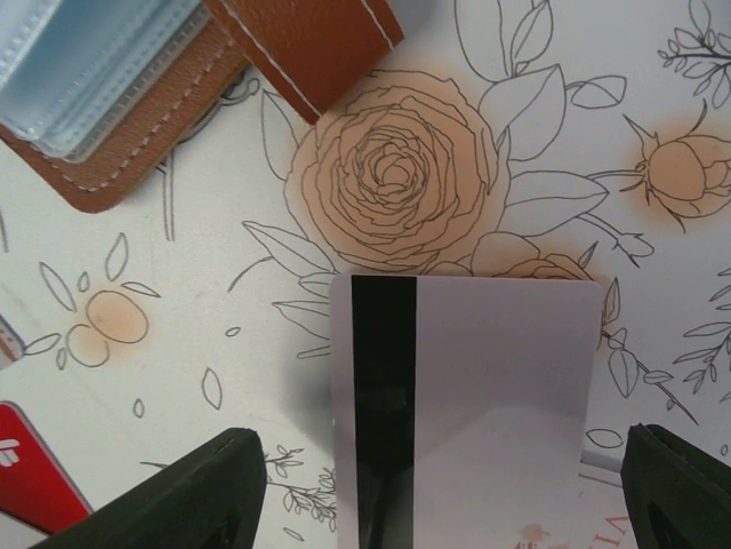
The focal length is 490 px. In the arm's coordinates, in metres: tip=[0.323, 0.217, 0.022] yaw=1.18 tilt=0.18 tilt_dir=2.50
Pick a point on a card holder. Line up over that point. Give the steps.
Card holder: at (95, 77)
Spot straight below the gripper: (446, 417)
Gap right in the picture ≈ -0.057 m
Gap up in the picture ≈ 0.070 m
Picture right, in the arm's axes = (cos(yaw), sin(yaw)) = (cos(1.18), sin(1.18)) = (0.381, 0.925)
Picture up, in the arm's axes = (-sin(yaw), cos(yaw)) = (-0.925, 0.381)
Move = gap right · picture right + gap up · picture up = -0.057 · (0.381, 0.925) + 0.070 · (-0.925, 0.381) = (-0.086, -0.026) m
Goal = tip + move = (0.323, 0.217) + (-0.086, -0.026) = (0.237, 0.191) m
Length of the move = √((-0.086)² + (-0.026)²) = 0.090 m
Lined up before moving (within 0.02 m)? 0.090 ≥ 0.02, so no
